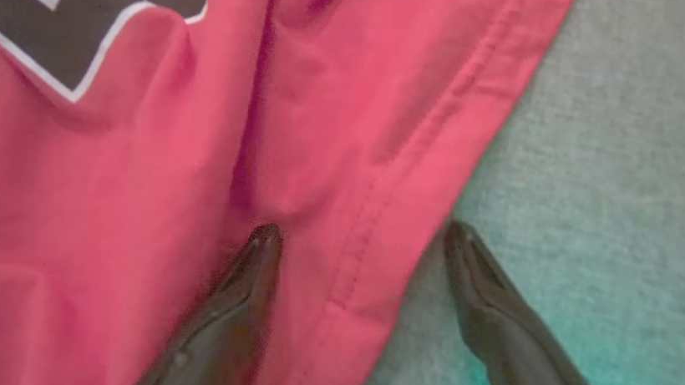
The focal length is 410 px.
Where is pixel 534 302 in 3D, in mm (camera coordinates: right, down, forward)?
(41, 23, 85)

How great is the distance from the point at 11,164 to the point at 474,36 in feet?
0.415

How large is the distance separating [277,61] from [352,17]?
2.6cm

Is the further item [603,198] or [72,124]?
[72,124]

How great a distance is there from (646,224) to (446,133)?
49 millimetres

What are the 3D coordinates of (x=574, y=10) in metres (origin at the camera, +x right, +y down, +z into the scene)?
(0.064, -0.050, 0.112)

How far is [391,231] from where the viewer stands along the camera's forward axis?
92 millimetres

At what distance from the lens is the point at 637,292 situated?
8.4cm

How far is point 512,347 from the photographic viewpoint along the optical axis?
0.069 meters

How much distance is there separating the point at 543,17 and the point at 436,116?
0.140ft

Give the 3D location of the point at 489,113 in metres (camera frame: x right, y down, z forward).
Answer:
(0.036, -0.020, 0.101)

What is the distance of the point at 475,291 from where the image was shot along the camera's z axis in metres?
0.080

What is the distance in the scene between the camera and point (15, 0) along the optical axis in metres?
0.109

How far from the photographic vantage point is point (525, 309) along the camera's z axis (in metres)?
0.075

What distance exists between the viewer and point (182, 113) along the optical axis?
0.099 m

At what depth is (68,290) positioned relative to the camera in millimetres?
98

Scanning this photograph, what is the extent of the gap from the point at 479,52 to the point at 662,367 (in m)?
0.082

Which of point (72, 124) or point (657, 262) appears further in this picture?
point (72, 124)

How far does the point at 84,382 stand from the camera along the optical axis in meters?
0.089

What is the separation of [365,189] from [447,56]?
41 millimetres

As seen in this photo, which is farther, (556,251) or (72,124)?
(72,124)
